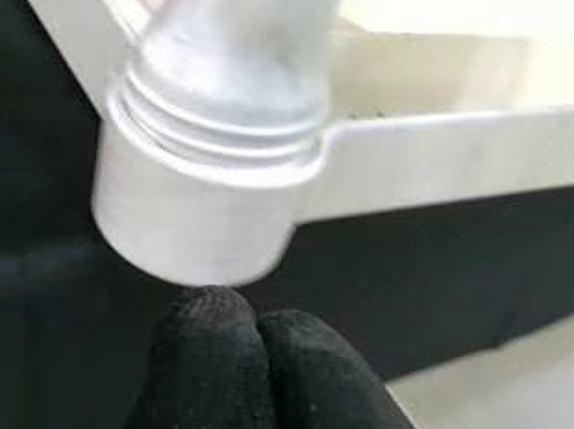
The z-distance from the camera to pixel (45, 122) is 24 centimetres.
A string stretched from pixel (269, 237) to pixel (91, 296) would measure 6 centimetres.
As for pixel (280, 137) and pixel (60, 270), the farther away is pixel (60, 270).
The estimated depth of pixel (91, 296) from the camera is 21 centimetres.
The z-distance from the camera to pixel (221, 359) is 7 centimetres.
